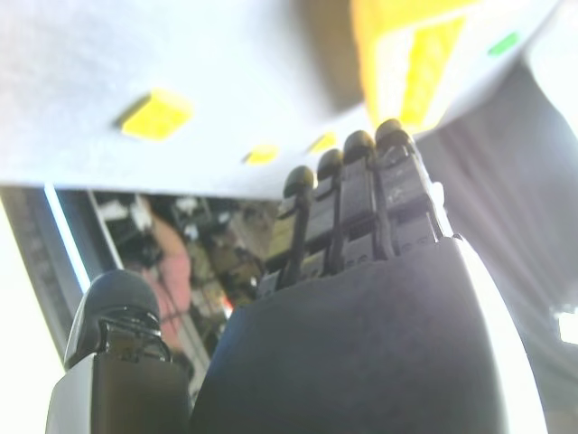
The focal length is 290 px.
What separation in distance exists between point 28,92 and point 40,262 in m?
0.259

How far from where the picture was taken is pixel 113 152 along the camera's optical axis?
21.3 centimetres

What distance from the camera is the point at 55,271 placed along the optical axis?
32.2 cm

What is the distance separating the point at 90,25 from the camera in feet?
0.436

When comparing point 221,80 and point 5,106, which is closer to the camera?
point 5,106

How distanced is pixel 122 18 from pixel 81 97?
56mm

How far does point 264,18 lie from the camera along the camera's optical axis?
0.178m

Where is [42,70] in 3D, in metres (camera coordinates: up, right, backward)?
(0.077, -0.137, -0.139)

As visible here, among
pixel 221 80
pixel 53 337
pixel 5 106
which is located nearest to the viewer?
pixel 5 106

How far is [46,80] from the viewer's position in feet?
0.472

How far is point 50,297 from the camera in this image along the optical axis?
0.310m

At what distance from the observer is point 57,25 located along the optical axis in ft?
0.413

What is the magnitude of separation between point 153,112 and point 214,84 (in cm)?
4.7

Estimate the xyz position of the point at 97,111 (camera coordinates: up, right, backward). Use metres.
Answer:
(0.069, -0.135, -0.177)

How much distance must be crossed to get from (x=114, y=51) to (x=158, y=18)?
31 millimetres

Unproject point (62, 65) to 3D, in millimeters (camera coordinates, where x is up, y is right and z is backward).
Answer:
(81, -129, -142)

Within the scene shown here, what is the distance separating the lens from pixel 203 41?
0.172 meters

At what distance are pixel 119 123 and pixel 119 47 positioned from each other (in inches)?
2.32

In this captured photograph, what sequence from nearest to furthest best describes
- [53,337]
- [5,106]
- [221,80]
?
[5,106] < [221,80] < [53,337]

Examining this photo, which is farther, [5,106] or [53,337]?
[53,337]

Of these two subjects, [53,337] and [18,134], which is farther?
[53,337]

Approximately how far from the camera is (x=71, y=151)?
19.2cm

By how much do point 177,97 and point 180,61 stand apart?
3.0 centimetres
